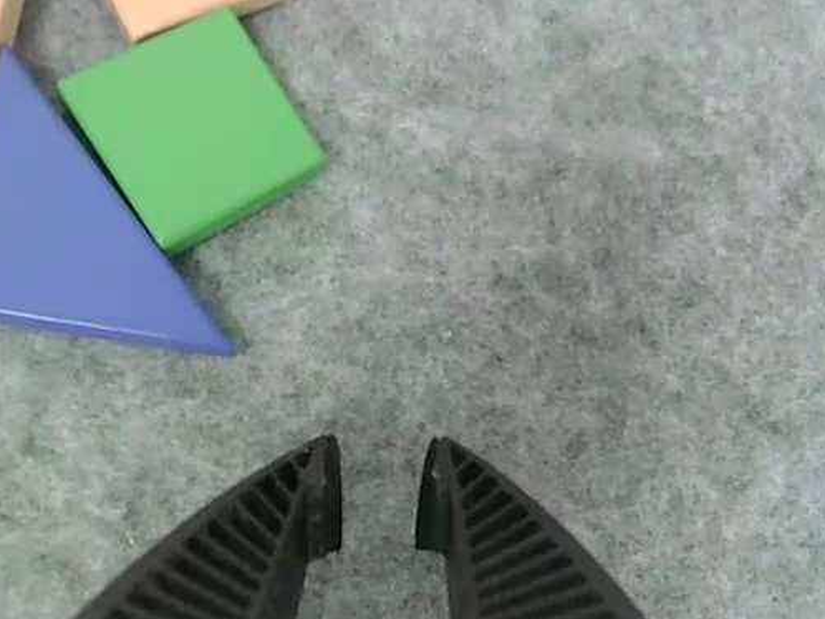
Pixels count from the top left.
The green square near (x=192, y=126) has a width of 3.5cm.
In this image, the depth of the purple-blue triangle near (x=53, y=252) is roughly 12.7cm.
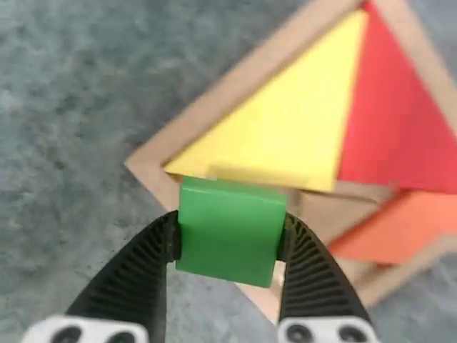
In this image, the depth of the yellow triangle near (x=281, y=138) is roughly 13.0cm.
